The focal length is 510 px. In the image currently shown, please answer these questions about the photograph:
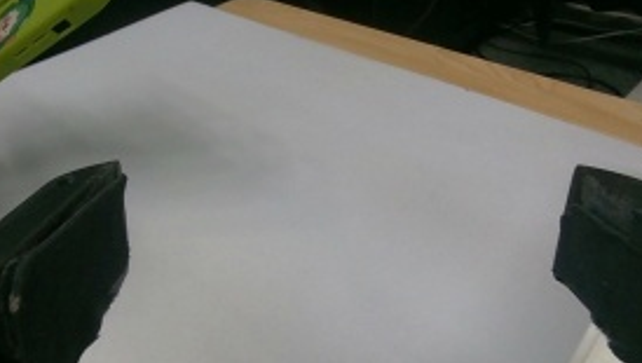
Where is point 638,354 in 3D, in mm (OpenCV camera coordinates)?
(47, 26, 79)

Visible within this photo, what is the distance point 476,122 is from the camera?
1.346 feet

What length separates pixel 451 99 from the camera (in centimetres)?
43.9

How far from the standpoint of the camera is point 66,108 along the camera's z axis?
457 millimetres

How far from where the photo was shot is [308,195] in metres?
0.353

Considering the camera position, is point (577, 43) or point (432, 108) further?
point (577, 43)

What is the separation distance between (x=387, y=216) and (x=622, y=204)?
254 mm

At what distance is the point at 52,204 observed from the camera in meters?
0.073

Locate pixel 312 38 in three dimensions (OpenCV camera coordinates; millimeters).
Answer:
(-10, -168, 591)

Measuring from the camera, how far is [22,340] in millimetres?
61

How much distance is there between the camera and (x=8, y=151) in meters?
0.410

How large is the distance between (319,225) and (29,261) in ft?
0.887

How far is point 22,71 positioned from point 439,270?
478mm

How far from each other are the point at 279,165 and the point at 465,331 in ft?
0.581

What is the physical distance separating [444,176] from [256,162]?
0.448 feet

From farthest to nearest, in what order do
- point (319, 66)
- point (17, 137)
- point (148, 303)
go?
point (319, 66)
point (17, 137)
point (148, 303)

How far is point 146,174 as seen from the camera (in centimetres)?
37.7

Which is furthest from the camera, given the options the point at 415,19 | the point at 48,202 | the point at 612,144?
the point at 415,19

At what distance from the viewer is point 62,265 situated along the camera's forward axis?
68 millimetres

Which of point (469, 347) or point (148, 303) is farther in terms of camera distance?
point (148, 303)

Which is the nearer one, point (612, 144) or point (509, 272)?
point (509, 272)

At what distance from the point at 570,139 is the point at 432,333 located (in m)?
0.208

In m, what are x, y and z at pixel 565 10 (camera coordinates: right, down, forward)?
(0.978, -0.687, 2.065)
